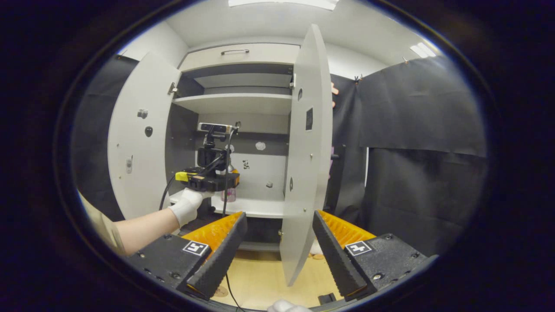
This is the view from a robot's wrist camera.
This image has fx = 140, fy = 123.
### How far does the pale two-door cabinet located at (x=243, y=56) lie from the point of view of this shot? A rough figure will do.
37 centimetres.

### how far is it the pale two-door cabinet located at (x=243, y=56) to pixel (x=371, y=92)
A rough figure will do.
100 centimetres.

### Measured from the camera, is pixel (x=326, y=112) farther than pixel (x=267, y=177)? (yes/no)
No.

